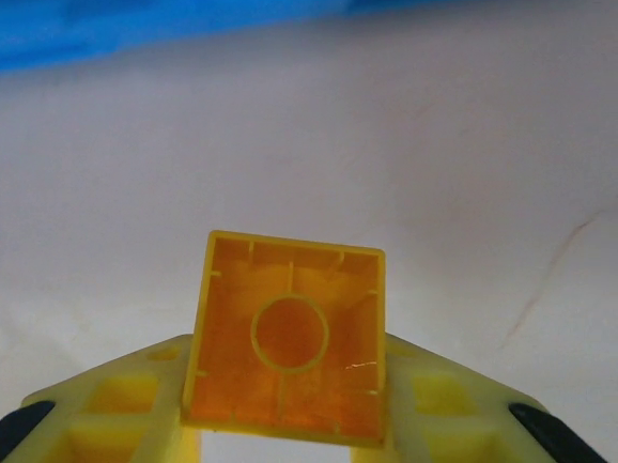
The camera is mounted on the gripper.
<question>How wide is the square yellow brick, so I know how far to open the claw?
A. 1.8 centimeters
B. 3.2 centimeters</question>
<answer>B</answer>
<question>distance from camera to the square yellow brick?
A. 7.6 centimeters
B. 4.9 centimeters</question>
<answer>A</answer>
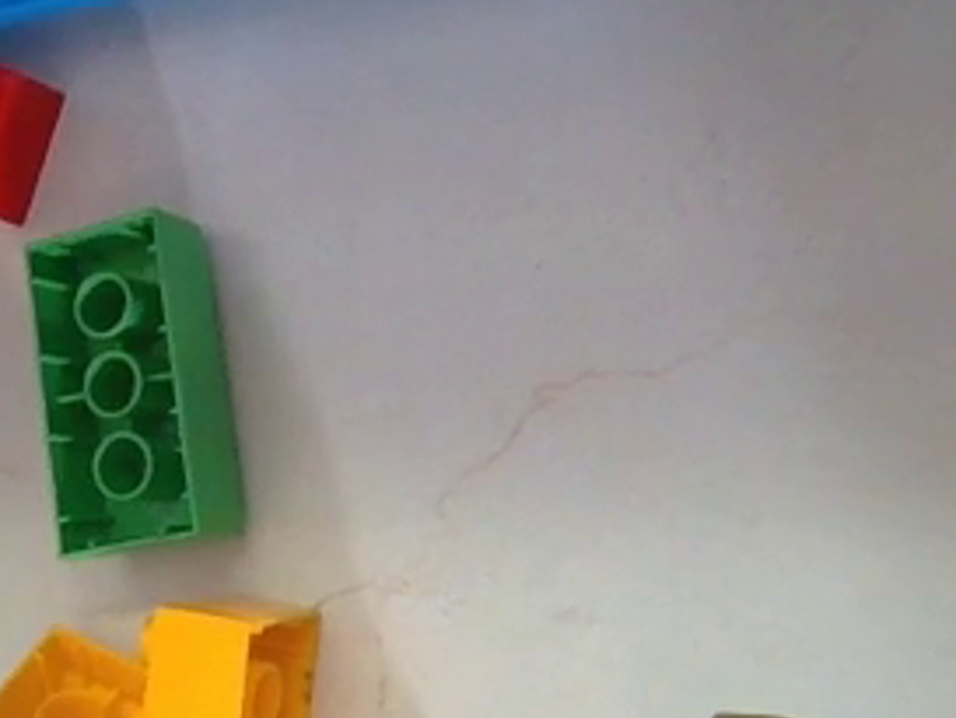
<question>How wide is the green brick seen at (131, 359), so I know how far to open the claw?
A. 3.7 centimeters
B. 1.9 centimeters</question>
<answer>A</answer>
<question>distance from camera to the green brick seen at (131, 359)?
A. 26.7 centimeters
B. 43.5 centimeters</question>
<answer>A</answer>
